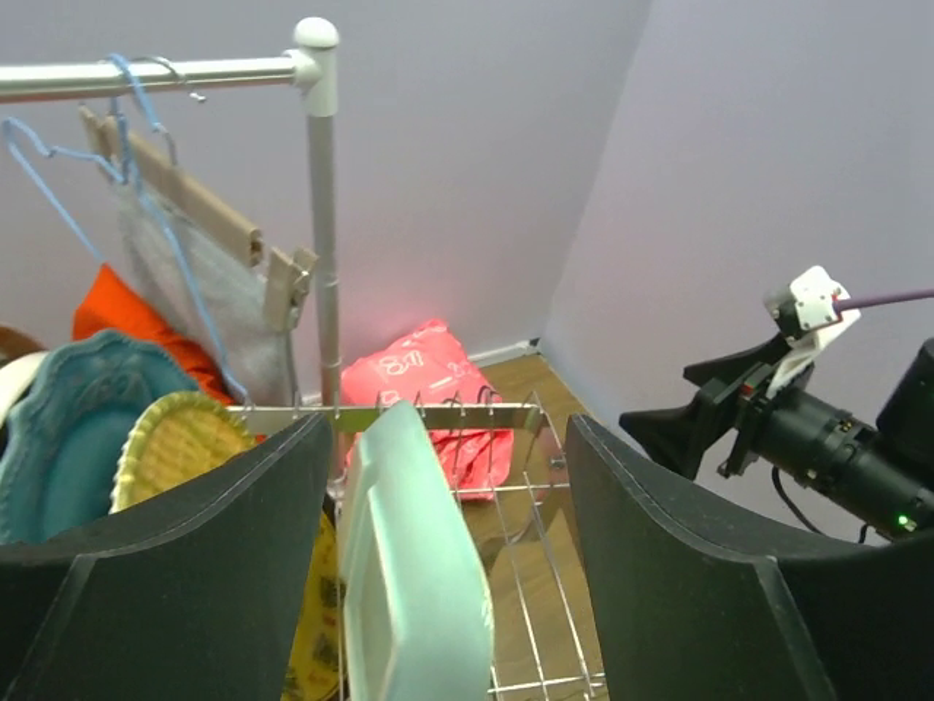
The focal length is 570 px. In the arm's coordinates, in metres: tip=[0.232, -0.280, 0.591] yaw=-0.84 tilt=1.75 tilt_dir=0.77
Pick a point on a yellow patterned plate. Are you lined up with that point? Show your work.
Yellow patterned plate: at (186, 434)
Spot straight below the gripper: (399, 617)
Gap right in the picture ≈ -0.121 m
Gap up in the picture ≈ 0.106 m
Picture right, in the arm's axes = (cos(yaw), sin(yaw)) = (cos(-0.84), sin(-0.84)) = (0.667, -0.745)
Picture up, in the arm's axes = (-sin(yaw), cos(yaw)) = (0.745, 0.667)
Move = gap right × picture right + gap up × picture up = -0.121 × (0.667, -0.745) + 0.106 × (0.745, 0.667) = (-0.002, 0.161) m
New position = tip + move = (0.232, -0.280) + (-0.002, 0.161) = (0.230, -0.119) m
Distance to move = √((-0.002)² + 0.161²) = 0.161 m
Lined up (within 0.02 m)? 0.161 ≥ 0.02, so no
